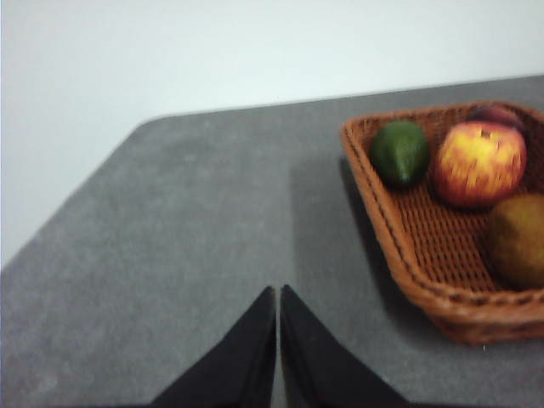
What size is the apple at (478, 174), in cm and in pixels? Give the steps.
Real size ≈ 7.5 cm
Edge pixels: (477, 206), (482, 120)
Size in pixels = √((482 − 477)² + (206 − 120)²) = 86 px
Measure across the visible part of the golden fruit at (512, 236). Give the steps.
Real size ≈ 5.9 cm
Edge pixels: (512, 196), (512, 283)
Size in pixels = 283 − 196 = 87 px
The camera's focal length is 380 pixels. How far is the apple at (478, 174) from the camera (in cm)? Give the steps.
Distance from the camera = focal length × real size / size in pixels = 380 × 7.5 / 86 = 33.1 cm
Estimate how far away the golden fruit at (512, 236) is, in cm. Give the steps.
Distance from the camera = focal length × real size / size in pixels = 380 × 5.9 / 87 = 25.8 cm
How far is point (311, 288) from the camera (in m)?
0.296
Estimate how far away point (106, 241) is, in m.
0.382
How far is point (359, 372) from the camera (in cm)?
7.5
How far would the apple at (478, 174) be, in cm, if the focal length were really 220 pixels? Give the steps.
Distance from the camera = focal length × real size / size in pixels = 220 × 7.5 / 86 = 19.2 cm
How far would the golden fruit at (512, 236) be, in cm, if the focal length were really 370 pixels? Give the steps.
Distance from the camera = focal length × real size / size in pixels = 370 × 5.9 / 87 = 25.1 cm
